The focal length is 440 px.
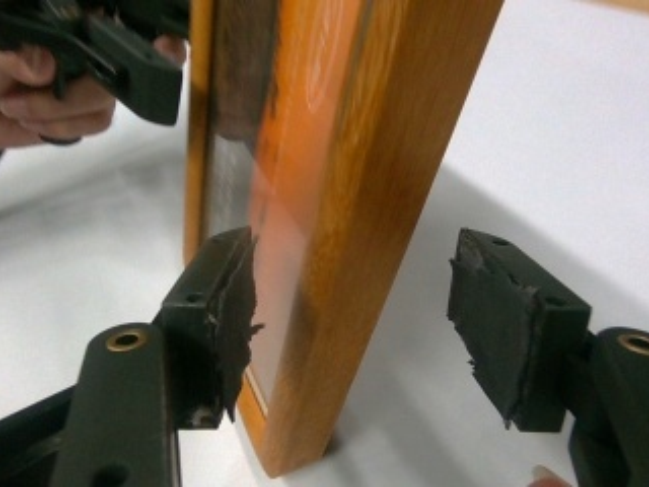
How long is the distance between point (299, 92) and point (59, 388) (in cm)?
19.8

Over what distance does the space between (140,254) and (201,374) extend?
20.5 centimetres

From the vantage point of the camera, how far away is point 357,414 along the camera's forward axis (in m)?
0.172

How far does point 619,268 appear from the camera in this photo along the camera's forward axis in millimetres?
190

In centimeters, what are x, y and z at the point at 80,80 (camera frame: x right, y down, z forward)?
(-12.2, -8.2, 21.5)

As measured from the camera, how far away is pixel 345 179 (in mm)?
74

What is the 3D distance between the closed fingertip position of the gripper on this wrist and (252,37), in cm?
7.4

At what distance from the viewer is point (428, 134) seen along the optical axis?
0.238 ft

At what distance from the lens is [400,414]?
6.62 inches

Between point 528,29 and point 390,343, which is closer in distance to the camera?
point 390,343

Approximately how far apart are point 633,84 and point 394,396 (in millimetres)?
243

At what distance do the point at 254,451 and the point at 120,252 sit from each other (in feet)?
0.522

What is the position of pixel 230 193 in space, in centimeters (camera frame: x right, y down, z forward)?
(-3.5, -1.9, 16.4)

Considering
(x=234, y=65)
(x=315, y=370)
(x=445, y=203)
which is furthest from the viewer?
(x=445, y=203)

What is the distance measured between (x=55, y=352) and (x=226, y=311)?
192mm

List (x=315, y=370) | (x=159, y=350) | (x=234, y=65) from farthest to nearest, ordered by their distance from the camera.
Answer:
(x=234, y=65), (x=315, y=370), (x=159, y=350)

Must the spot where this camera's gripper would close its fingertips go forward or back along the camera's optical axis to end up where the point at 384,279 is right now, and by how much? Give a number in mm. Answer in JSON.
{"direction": "back", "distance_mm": 22}

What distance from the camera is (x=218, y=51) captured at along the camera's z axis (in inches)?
6.42

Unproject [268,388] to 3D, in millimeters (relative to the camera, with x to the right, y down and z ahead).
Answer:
(-17, 44, 134)

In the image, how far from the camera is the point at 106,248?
27.0 cm

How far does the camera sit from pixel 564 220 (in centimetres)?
21.3

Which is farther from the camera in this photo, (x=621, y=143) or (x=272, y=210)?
(x=621, y=143)

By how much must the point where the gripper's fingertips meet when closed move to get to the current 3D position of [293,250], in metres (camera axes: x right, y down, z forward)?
(-0.012, -0.005, -0.018)

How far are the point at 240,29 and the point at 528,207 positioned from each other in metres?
0.160

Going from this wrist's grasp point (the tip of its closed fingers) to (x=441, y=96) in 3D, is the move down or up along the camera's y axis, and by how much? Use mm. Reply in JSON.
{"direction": "up", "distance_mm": 29}

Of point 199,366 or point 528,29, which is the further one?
point 528,29

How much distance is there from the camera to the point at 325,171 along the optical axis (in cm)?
7.8
